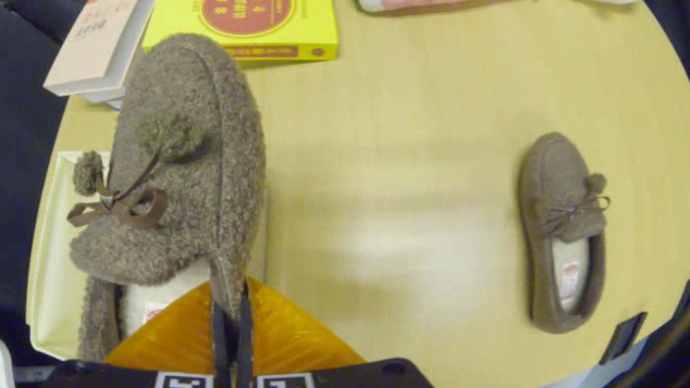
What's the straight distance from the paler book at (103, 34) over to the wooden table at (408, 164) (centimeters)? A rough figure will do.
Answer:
50 cm
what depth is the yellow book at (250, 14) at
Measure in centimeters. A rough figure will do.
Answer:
40 cm
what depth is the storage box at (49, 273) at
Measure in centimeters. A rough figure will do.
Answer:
27 cm
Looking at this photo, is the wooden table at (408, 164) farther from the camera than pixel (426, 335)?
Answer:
yes
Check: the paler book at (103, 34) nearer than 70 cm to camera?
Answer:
yes
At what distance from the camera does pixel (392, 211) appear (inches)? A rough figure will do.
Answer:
16 in
